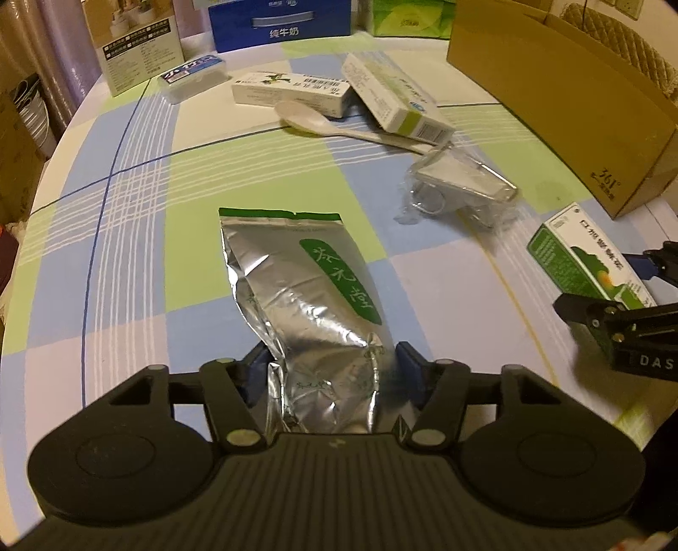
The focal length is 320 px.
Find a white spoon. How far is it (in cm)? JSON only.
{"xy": [302, 117], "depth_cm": 28.3}
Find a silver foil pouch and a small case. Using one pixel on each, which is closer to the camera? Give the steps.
Silver foil pouch: at (302, 285), depth ≈ 13.6 cm
Small case: at (203, 73), depth ≈ 31.3 cm
Comparison: 13.6 < 31.3
Closer to the camera: silver foil pouch
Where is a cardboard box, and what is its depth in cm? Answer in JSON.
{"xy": [528, 56], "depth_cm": 24.9}
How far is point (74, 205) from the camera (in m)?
0.236
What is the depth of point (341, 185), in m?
0.242
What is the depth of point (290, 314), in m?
0.130
